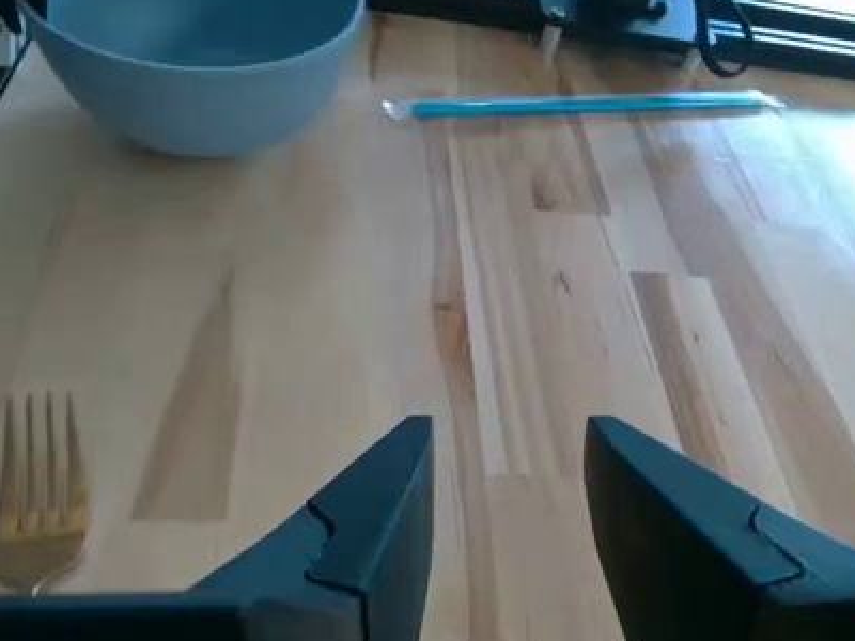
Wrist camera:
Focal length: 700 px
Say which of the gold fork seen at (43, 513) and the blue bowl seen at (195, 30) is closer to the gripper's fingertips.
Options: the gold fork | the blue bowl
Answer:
the gold fork
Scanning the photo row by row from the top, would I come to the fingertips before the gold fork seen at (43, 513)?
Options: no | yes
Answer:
yes
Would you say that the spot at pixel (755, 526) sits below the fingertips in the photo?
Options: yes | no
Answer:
yes
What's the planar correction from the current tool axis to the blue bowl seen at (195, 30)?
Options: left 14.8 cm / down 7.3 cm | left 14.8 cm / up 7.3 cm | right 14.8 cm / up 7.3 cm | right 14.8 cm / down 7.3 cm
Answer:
left 14.8 cm / up 7.3 cm
